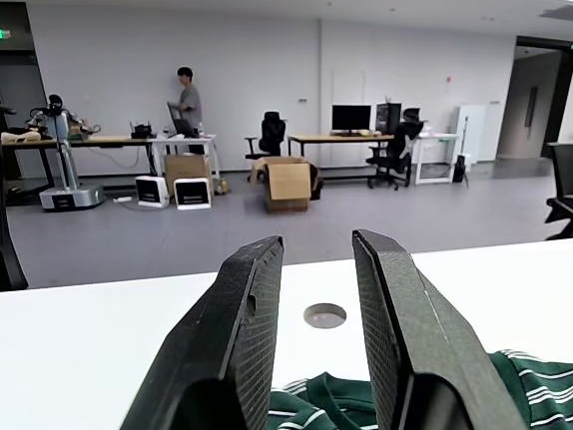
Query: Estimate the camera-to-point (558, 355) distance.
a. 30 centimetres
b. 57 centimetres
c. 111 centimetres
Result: a.
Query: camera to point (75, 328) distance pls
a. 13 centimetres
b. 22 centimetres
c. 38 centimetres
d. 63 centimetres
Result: c.
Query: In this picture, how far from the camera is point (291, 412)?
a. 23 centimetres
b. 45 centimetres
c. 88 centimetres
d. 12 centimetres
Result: a.
